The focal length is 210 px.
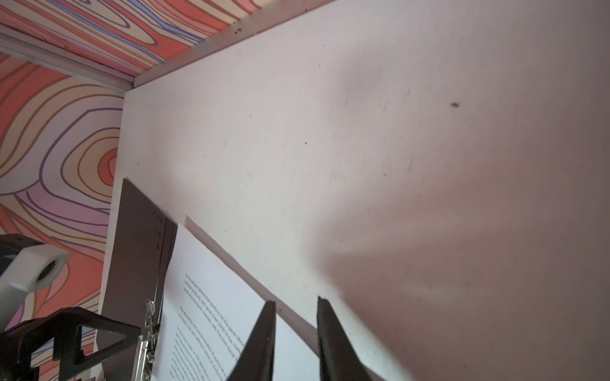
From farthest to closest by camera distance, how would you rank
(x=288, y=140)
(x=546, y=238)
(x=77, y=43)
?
(x=77, y=43)
(x=288, y=140)
(x=546, y=238)

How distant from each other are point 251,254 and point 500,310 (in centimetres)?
12.5

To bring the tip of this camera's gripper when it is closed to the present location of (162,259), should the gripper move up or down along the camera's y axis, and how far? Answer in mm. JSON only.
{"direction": "down", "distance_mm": 25}

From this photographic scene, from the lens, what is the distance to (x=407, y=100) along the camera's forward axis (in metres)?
0.090

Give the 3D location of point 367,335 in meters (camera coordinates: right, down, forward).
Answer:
(0.033, 0.060, 0.094)

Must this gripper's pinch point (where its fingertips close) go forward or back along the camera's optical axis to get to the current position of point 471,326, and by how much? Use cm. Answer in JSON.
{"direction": "back", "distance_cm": 2.2}

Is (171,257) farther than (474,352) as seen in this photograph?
Yes

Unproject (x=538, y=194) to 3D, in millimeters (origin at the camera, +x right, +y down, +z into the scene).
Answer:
(74, 1, 64)

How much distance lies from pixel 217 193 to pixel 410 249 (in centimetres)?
15.1

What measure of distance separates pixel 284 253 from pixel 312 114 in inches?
3.08

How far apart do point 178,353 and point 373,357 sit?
19.9cm

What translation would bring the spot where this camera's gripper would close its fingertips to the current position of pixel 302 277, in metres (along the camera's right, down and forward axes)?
(0.006, -0.005, 0.025)

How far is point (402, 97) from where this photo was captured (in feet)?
0.301

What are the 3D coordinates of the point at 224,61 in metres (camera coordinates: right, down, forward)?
(-0.062, -0.109, 0.193)

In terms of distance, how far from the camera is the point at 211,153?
0.196 meters

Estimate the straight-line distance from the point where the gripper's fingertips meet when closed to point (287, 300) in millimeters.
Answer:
32

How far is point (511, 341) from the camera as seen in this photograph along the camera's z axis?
0.066 meters

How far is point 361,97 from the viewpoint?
104 millimetres

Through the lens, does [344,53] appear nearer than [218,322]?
Yes

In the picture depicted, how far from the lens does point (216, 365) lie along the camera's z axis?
0.163 m

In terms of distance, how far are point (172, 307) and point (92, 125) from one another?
486 mm

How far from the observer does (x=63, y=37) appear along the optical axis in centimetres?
36.2

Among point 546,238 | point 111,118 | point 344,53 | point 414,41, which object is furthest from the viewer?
point 111,118

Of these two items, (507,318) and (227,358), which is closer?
(507,318)

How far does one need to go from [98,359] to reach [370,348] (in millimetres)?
309

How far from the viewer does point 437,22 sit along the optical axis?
8.5cm

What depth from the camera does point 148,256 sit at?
28.0 centimetres
